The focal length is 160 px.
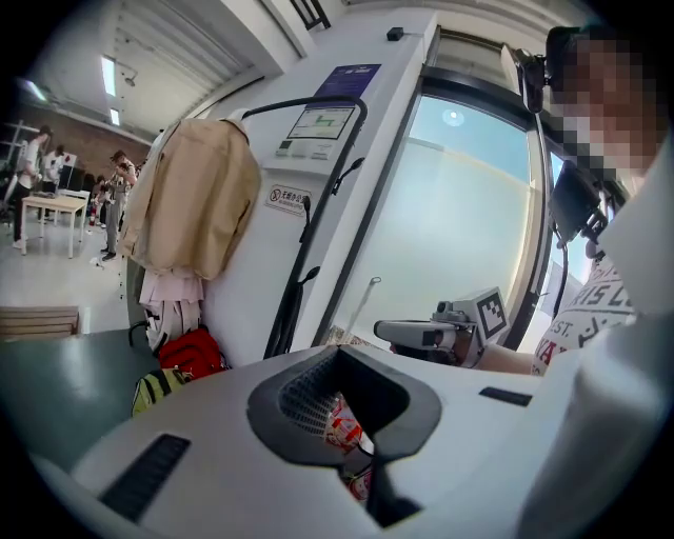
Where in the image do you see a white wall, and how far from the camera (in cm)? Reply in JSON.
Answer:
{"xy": [242, 305], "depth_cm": 76.9}

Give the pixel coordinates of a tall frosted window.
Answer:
(464, 233)

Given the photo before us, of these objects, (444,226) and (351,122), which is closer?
(351,122)

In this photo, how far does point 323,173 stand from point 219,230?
0.555 meters

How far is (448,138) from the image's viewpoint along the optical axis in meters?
0.731

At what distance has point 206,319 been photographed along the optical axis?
90.0 centimetres

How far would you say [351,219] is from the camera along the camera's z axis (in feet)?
2.195

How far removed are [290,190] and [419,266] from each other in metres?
0.771

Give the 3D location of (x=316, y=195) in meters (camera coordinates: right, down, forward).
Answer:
(-0.087, -0.322, 0.643)

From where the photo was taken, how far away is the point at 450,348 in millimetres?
174

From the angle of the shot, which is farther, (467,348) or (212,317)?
(212,317)

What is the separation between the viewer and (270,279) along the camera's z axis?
2.313ft

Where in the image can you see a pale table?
(53, 197)

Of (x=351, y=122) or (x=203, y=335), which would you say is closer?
(x=351, y=122)

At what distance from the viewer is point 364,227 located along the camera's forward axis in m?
0.813

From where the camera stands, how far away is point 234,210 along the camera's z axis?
0.679 metres

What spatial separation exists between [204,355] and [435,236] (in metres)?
1.397

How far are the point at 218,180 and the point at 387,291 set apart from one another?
1025 millimetres

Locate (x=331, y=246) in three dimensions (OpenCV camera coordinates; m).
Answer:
(-0.021, -0.088, 0.592)

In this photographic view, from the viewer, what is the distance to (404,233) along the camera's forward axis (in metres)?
0.832
